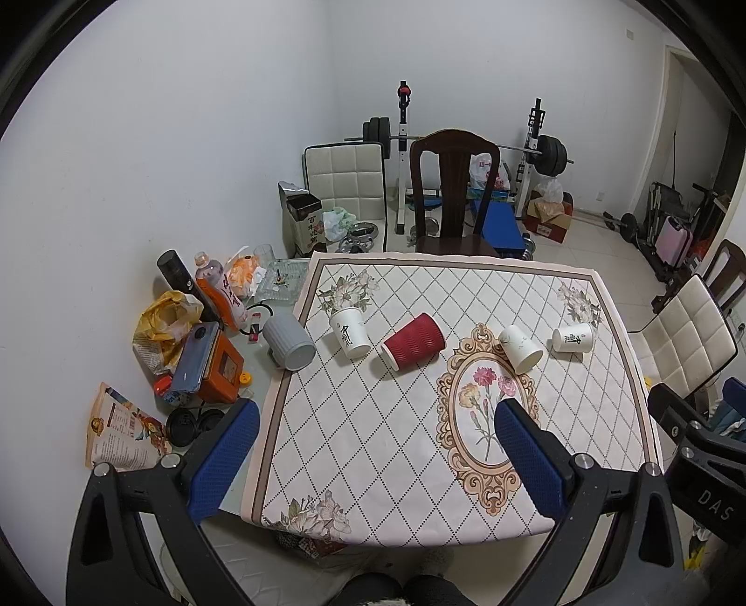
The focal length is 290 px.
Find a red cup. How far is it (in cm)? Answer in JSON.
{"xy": [420, 339], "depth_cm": 53.9}
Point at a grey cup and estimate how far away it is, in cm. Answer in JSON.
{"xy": [291, 346], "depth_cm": 53.7}
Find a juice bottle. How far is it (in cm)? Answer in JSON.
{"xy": [210, 278], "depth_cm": 52.8}
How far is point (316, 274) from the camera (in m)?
0.77
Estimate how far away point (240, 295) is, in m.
0.71
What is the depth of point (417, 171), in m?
1.14
